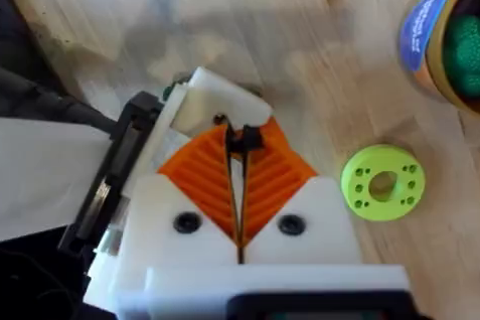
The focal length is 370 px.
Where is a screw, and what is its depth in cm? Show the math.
Location: (188, 220)
Edges: (173, 223), (200, 223)
Apparent size = 200 − 173 = 27 px
Physical size ≈ 1.0 cm
Depth = focal length × physical size ÷ apparent size = 370 × 1.0 ÷ 27 = 13.7 cm
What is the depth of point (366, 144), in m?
0.415
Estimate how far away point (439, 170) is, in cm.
42.5
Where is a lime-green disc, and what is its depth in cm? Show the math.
Location: (382, 160)
Edges: (383, 145), (383, 220)
Apparent size = 220 − 145 = 75 px
Physical size ≈ 8.8 cm
Depth = focal length × physical size ÷ apparent size = 370 × 8.8 ÷ 75 = 43.4 cm
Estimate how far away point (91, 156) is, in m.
0.201
